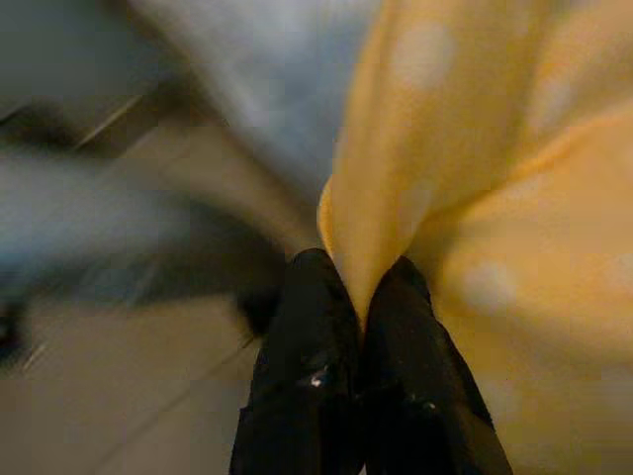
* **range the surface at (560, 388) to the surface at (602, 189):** 1.8 inches
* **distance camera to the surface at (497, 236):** 3.6 inches
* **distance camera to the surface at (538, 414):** 3.3 inches
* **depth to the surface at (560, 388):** 3.3 inches
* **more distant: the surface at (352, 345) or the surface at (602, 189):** the surface at (602, 189)
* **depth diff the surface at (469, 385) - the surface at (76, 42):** -33.7 inches
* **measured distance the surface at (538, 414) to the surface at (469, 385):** 1.4 inches
